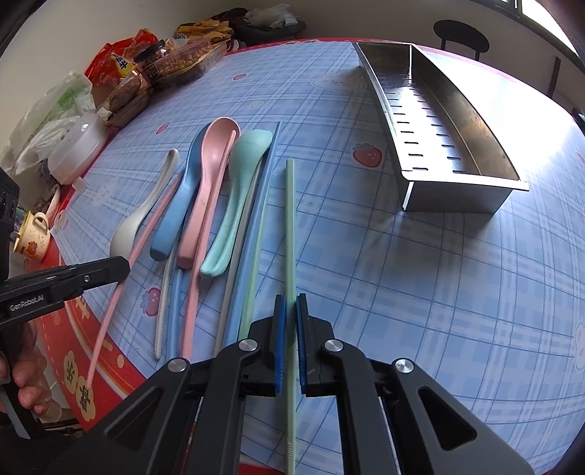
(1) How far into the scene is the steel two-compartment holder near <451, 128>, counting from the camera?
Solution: About 0.168 m from the camera.
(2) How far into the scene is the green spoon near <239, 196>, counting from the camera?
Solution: About 0.172 m from the camera.
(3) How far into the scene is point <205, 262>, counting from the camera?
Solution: About 0.146 m from the camera.
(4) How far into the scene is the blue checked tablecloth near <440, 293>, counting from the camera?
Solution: About 0.114 m from the camera.
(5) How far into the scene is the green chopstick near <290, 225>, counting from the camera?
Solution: About 0.157 m from the camera.
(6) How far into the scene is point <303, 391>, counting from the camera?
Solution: About 0.067 m from the camera.
